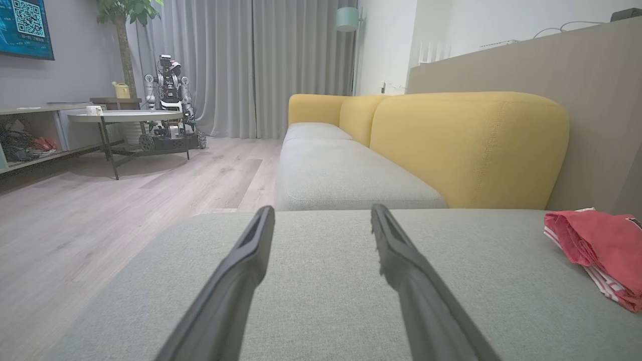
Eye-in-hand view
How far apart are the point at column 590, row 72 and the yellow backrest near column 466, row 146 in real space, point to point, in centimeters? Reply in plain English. The estimated distance from the yellow backrest near column 466, row 146 to the point at column 590, row 72 is 40.3 cm.
